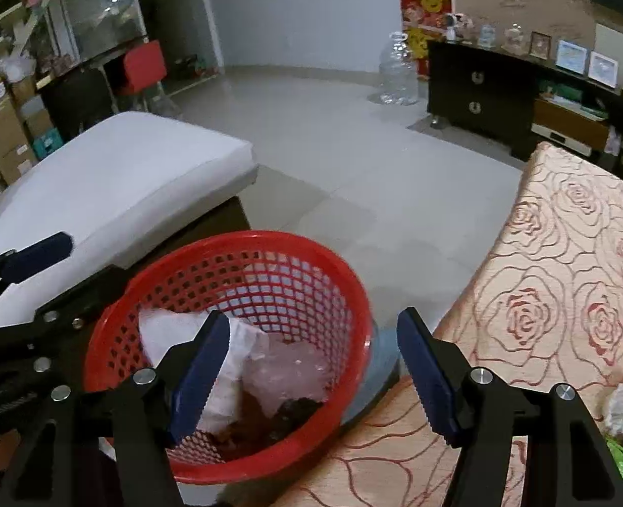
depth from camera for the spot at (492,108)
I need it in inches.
41.5 inches
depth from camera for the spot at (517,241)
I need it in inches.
11.4 inches
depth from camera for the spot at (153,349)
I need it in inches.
9.4 inches
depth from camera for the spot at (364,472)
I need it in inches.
6.7 inches
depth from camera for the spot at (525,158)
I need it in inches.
42.3 inches
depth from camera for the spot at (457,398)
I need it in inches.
2.7 inches
